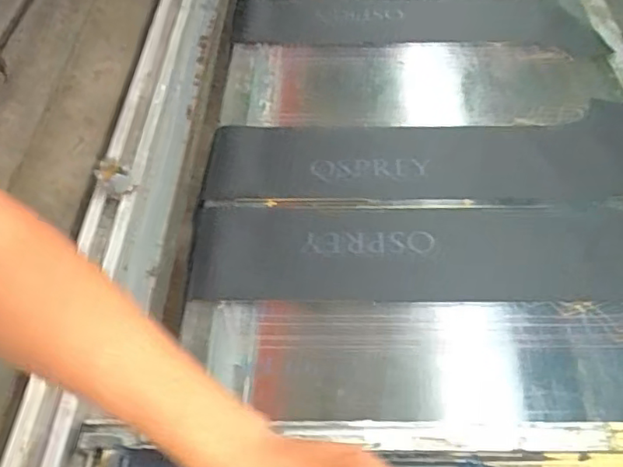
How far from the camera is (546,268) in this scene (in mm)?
630

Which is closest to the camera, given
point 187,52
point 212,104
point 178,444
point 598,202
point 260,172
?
point 178,444

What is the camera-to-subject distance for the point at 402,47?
892mm

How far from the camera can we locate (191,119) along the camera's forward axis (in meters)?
0.842

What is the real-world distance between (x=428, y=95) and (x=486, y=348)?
15.25 inches

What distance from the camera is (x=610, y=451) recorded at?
0.485 meters

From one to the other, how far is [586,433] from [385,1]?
744 mm

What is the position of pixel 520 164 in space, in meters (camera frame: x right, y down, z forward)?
(0.260, -0.086, 0.718)

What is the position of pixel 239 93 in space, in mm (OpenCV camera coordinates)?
(-100, -196, 823)

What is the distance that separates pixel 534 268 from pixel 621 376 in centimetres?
14.1

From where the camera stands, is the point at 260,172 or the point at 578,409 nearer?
the point at 578,409

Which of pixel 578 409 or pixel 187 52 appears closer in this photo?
pixel 578 409

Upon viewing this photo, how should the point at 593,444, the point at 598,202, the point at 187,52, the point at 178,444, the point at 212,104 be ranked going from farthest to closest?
the point at 187,52 > the point at 212,104 > the point at 598,202 > the point at 593,444 > the point at 178,444

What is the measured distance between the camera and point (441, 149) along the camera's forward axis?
752mm

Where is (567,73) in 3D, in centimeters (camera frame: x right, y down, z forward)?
(35.7, -22.3, 80.4)

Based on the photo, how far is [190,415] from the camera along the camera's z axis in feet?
1.185

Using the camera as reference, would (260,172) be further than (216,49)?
No

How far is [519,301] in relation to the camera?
2.006ft

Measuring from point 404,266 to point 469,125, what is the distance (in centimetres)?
23.4

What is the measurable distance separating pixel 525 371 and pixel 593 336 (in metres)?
0.083

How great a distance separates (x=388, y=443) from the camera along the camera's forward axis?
1.648 feet

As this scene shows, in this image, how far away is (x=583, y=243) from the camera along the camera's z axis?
0.644 m

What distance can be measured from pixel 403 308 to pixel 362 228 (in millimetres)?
115
